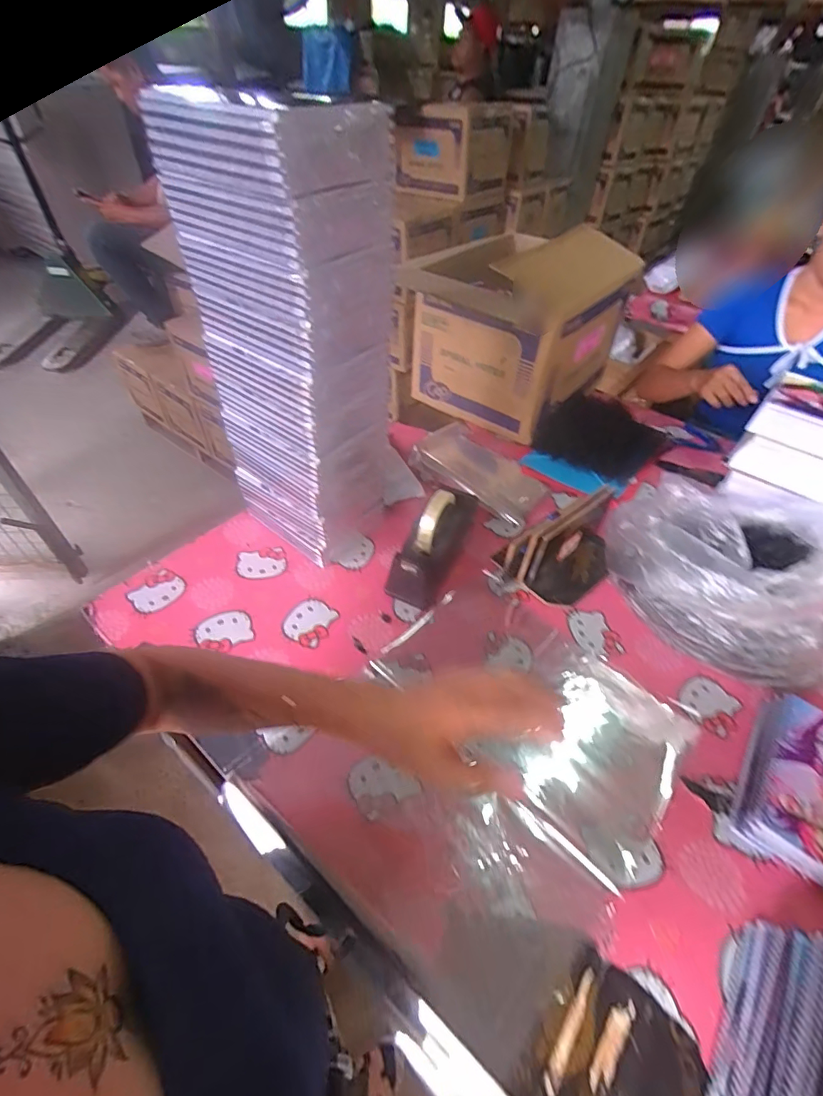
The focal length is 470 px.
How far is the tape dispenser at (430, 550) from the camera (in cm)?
74.9
